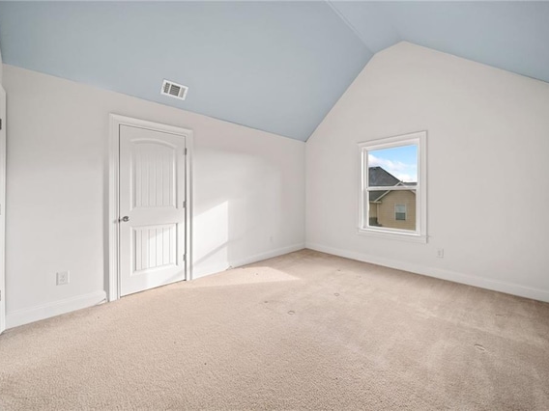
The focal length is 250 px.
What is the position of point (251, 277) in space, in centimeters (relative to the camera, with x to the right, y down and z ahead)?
(-32, 104, 370)

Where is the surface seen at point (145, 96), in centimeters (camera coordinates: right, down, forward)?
(-155, -131, 312)

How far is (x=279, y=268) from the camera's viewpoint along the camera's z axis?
4.08 meters

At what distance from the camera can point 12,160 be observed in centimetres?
237

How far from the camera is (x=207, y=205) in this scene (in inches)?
151

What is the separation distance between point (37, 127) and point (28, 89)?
0.35m

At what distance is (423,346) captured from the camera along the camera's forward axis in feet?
6.55

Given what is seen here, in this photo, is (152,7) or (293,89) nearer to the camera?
(152,7)

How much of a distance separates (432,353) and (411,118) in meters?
3.19

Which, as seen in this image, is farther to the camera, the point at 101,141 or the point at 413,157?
the point at 413,157

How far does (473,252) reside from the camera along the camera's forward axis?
10.7 feet

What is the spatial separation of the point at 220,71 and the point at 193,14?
0.72 m

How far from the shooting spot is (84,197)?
2.75 meters

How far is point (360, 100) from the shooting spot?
4.37 metres

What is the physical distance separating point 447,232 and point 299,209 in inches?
104

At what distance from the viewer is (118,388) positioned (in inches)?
64.1

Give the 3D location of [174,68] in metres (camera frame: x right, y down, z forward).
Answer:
(-1.15, -1.59, 2.97)

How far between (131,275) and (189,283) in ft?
2.36

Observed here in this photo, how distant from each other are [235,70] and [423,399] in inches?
145

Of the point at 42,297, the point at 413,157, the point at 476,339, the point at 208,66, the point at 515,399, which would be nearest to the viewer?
the point at 515,399

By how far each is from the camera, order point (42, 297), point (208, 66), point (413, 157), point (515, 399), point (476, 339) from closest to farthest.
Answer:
point (515, 399) → point (476, 339) → point (42, 297) → point (208, 66) → point (413, 157)

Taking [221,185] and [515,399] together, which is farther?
[221,185]

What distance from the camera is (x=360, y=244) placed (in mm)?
4485
